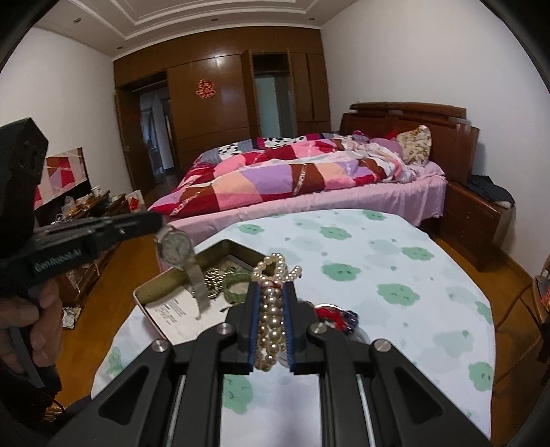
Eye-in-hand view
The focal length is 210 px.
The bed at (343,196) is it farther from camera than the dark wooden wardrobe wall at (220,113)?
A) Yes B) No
B) No
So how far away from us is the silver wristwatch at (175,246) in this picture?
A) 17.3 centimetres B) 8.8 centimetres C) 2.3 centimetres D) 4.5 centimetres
A) 17.3 centimetres
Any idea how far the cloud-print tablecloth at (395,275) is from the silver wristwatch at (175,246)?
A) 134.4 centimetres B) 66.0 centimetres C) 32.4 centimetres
C) 32.4 centimetres
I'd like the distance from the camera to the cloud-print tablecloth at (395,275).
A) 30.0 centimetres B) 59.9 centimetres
A) 30.0 centimetres
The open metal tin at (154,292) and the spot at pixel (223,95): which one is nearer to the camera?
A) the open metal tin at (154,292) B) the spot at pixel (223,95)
A) the open metal tin at (154,292)
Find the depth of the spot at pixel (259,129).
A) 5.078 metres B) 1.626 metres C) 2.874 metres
C) 2.874 metres
